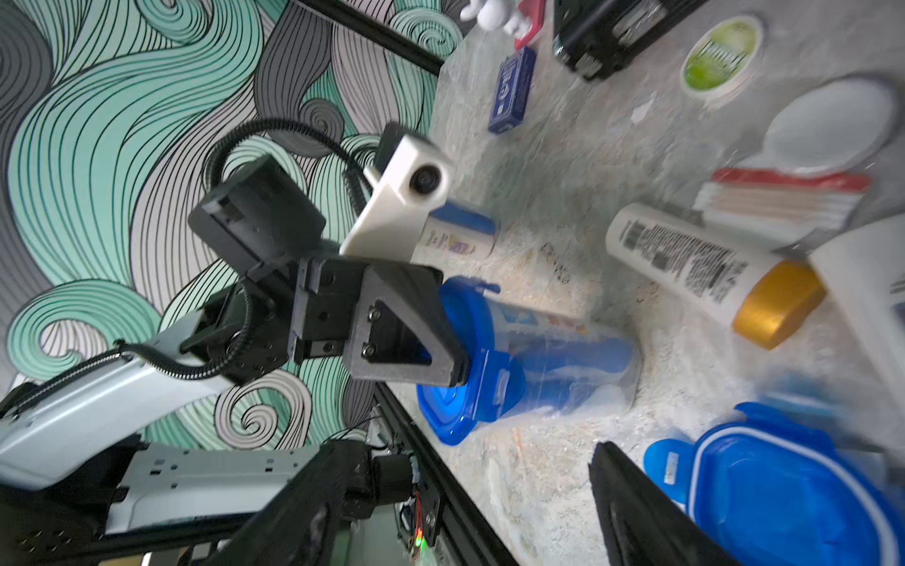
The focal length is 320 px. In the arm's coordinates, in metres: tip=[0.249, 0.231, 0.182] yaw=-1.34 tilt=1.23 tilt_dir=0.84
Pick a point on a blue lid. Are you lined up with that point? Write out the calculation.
Blue lid: at (768, 490)
Spot straight below the gripper: (724, 450)
Offset right in the picture: about 0.015 m
Offset up in the picture: about -0.017 m
Picture right, in the arm's axes = (cos(yaw), sin(yaw)) = (cos(-1.34), sin(-1.34)) = (0.229, -0.973)
Picture up, in the arm's axes = (-sin(yaw), cos(yaw)) = (0.973, 0.229)
Move = offset right * picture right + offset up * picture up = 0.015 * (0.229, -0.973) + (-0.017) * (0.973, 0.229) = (-0.013, -0.018) m
New position = tip + move = (0.249, 0.231) + (-0.013, -0.018) = (0.236, 0.213) m
Distance to move = sqrt((-0.013)^2 + (-0.018)^2) = 0.022 m
Lined up (within 0.02 m)? 0.022 >= 0.02, so no
